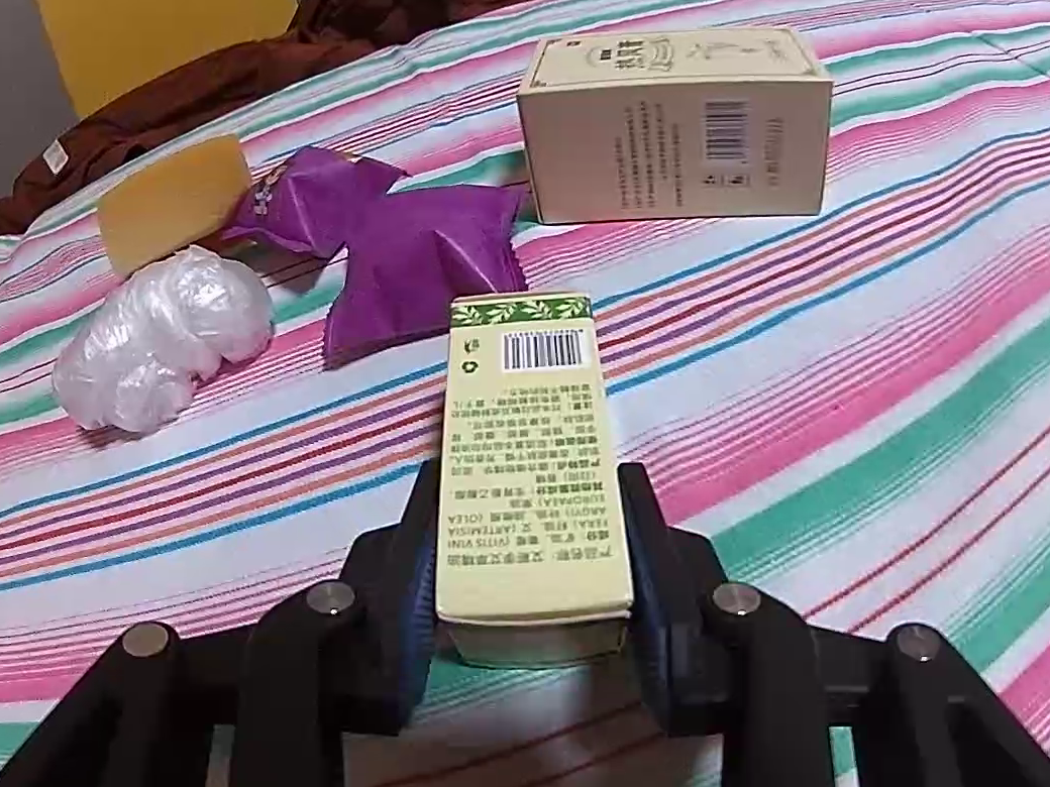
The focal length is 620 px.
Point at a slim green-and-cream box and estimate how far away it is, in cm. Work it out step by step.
Pixel: (525, 449)
Edge pixels: (441, 460), (617, 460)
Size in pixels = 617 - 441 = 176 px
Physical size ≈ 3.0 cm
Depth = focal length × physical size / size in pixels = 620 × 3.0 / 176 = 10.6 cm
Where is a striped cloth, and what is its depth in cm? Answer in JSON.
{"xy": [949, 419], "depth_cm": 12.3}
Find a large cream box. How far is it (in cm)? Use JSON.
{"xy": [676, 126], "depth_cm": 17.8}
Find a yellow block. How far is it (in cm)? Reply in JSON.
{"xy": [177, 202], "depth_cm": 20.7}
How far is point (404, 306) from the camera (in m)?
0.174
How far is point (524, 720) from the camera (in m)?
0.097
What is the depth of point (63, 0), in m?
0.629
